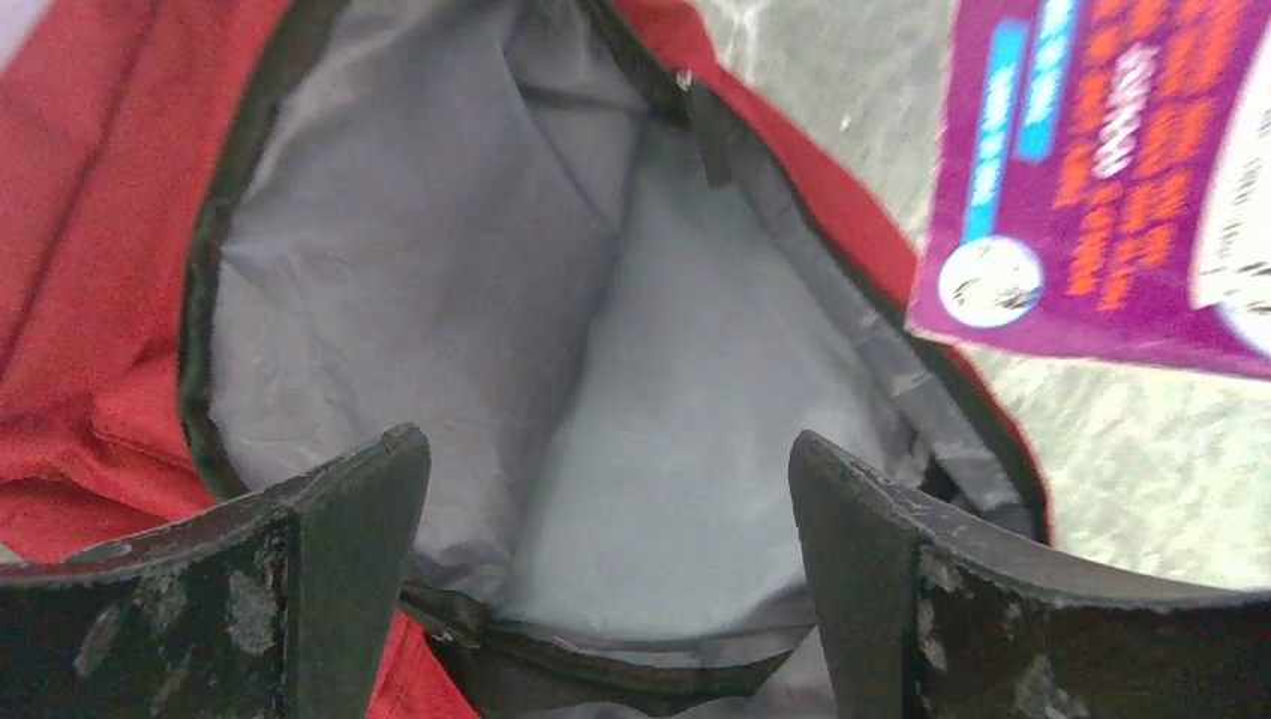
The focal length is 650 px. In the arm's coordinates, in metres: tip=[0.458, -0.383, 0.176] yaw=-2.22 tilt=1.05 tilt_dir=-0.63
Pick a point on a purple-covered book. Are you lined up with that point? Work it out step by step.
Purple-covered book: pixel (1096, 261)
Spot straight below the gripper: (628, 456)
Gap right in the picture ~ 0.111 m
Gap up in the picture ~ 0.041 m
Picture right, in the arm's axes = (cos(yaw), sin(yaw)) = (cos(-2.22), sin(-2.22)) = (-0.605, -0.797)
Picture up, in the arm's axes = (-sin(yaw), cos(yaw)) = (0.797, -0.605)
Move = gap right * picture right + gap up * picture up = 0.111 * (-0.605, -0.797) + 0.041 * (0.797, -0.605) = (-0.034, -0.113) m
Goal = tip + move = (0.458, -0.383) + (-0.034, -0.113) = (0.424, -0.496) m
Length of the move = sqrt((-0.034)**2 + (-0.113)**2) = 0.118 m
Lined up (within 0.02 m)? 0.118 >= 0.02, so no
